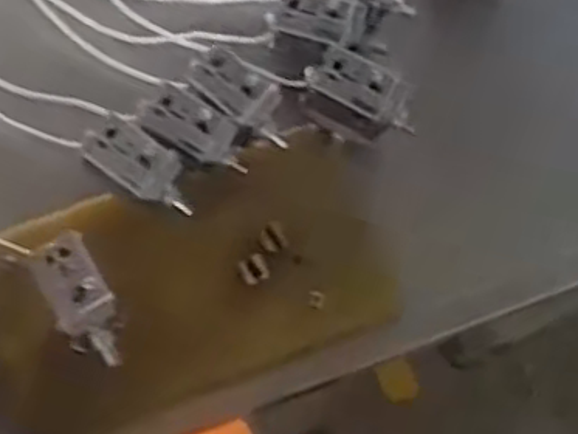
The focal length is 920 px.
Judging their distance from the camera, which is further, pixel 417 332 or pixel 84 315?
pixel 417 332

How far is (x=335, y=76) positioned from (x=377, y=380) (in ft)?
3.045

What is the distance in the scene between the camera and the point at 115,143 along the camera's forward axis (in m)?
0.377

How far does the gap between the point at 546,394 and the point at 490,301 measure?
0.788 m

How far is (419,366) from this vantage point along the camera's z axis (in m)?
1.257

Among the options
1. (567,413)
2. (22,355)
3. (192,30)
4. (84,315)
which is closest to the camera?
(84,315)

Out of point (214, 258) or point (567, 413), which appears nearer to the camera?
point (214, 258)

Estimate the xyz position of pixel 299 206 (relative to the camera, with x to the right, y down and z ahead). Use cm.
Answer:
(0.5, -0.5, 43.6)

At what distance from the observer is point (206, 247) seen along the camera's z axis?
0.426m

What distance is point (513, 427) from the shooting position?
1192mm

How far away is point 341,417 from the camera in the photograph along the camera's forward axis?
129.1cm

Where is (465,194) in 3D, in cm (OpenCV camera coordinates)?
(8.2, -1.1, 43.9)

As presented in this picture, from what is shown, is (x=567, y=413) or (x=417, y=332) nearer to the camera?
(x=417, y=332)

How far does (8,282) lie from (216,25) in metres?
0.160

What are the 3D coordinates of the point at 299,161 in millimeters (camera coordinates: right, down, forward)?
(5, -26, 442)

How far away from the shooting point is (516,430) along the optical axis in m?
1.189

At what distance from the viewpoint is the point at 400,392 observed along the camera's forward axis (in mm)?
1265

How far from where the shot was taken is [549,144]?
44.1cm

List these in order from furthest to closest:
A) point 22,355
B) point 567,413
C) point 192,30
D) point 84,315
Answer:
point 567,413, point 192,30, point 22,355, point 84,315

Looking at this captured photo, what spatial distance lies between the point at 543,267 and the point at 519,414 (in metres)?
0.805

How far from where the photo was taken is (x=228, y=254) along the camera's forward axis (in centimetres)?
42.5

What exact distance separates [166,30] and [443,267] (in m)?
0.176

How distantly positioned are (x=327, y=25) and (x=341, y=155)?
6.8cm
